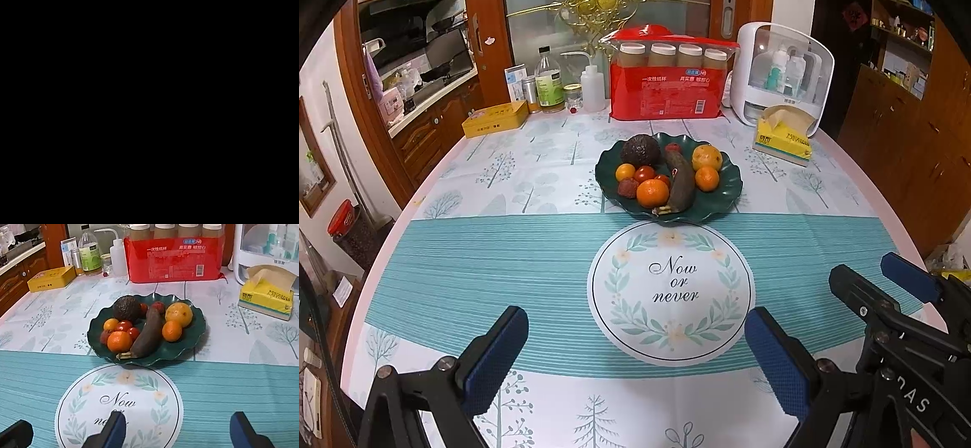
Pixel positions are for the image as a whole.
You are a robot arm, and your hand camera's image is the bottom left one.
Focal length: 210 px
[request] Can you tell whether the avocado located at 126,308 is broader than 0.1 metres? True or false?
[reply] False.
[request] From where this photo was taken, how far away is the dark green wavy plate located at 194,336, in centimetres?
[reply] 39.5 centimetres.
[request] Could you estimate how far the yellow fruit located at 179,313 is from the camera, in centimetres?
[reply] 40.2 centimetres.
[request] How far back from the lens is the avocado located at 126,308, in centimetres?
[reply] 40.9 centimetres.
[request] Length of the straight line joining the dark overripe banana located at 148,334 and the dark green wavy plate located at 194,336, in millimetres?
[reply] 86 millimetres.
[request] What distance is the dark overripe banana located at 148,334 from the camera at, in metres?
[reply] 0.377 metres.
